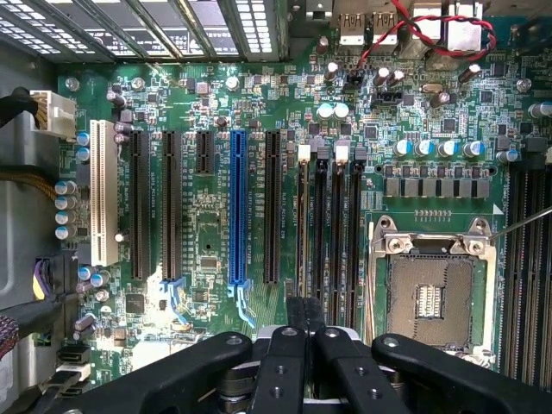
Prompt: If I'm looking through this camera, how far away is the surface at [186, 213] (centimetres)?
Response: 20.9 cm

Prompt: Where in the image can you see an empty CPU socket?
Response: [430, 297]

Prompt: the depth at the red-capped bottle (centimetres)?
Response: not in view

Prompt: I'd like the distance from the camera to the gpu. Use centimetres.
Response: not in frame

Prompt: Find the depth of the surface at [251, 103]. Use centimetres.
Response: 20.4 cm

